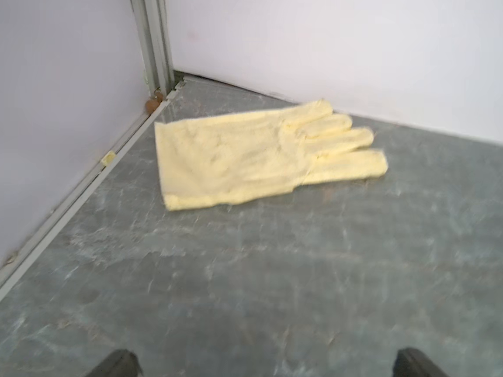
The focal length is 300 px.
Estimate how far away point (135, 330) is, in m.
0.209
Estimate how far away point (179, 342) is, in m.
0.205
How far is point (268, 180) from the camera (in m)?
0.297
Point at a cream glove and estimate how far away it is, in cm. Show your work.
Position in the image: (231, 159)
Endpoints: (159, 168), (372, 138)
Span in the image = √((372 - 159)² + (168 - 138)²) = 215 px
Actual span ≈ 24.3 cm
Depth = focal length · actual span / span in the image = 300 · 24.3 / 215 = 33.9 cm
